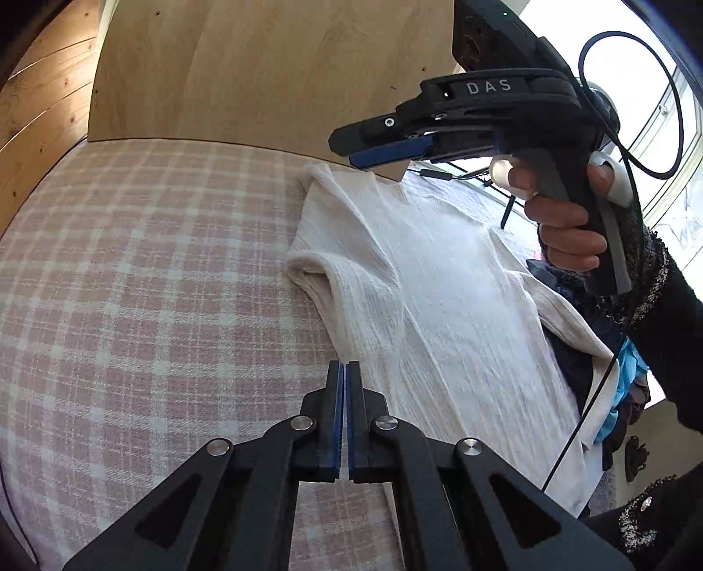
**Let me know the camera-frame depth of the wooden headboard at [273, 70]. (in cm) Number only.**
25.6

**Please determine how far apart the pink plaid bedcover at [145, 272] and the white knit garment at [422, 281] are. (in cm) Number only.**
24.3

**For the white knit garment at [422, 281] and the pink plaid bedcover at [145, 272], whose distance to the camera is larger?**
white knit garment

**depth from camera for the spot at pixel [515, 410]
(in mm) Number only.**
215

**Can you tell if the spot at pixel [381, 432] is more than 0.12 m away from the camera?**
nope

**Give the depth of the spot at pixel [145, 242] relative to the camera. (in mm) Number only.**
166

